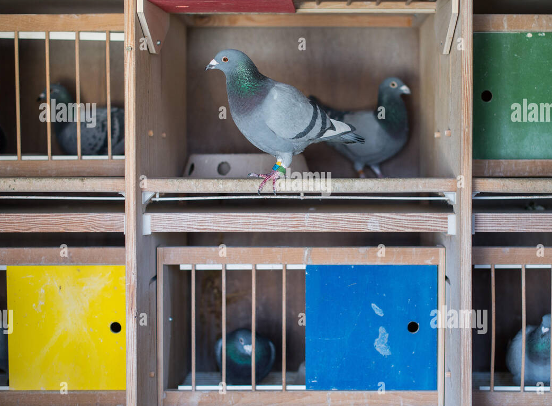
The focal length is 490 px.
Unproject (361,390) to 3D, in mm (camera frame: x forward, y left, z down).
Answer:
(1328, -235, 517)

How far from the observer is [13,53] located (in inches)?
69.8

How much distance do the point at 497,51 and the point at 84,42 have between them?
1350 millimetres

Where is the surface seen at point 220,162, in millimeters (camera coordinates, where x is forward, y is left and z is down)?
(1585, 178, -129)

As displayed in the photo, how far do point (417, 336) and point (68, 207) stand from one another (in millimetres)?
1173

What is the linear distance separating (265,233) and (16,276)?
2.70 feet

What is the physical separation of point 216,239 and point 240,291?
0.69 ft

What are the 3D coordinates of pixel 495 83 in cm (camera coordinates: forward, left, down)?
(127, -58, -32)

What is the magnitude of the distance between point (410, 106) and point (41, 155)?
4.13 feet

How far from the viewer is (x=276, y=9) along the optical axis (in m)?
1.38

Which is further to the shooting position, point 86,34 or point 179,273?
point 179,273

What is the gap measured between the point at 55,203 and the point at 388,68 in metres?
1.27

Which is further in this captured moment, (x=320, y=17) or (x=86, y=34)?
(x=320, y=17)

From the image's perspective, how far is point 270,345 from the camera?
1584mm

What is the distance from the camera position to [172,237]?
1.55 metres

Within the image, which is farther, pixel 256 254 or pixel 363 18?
pixel 363 18

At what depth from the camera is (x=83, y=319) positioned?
133cm

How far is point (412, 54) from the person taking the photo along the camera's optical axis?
1703 millimetres

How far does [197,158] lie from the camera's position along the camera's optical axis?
159cm

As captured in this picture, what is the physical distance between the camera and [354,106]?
174cm

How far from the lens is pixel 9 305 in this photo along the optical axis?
1338 millimetres
